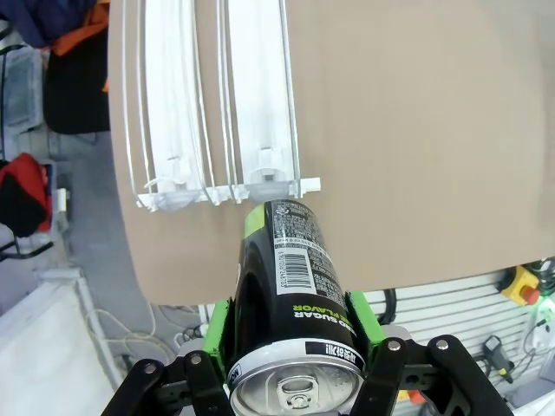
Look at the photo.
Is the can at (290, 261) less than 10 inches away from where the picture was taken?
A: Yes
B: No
A: Yes

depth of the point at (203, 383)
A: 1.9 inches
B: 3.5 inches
B: 3.5 inches

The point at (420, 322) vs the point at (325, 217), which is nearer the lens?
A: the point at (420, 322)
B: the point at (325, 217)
B: the point at (325, 217)

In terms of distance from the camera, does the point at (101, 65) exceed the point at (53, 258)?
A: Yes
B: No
B: No

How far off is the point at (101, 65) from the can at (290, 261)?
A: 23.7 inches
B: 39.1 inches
B: 39.1 inches

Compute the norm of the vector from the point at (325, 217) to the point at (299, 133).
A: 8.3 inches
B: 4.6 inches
B: 4.6 inches

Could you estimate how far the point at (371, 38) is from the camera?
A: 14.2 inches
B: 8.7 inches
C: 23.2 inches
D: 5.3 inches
A: 14.2 inches

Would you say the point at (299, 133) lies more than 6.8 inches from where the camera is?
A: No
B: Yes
B: Yes

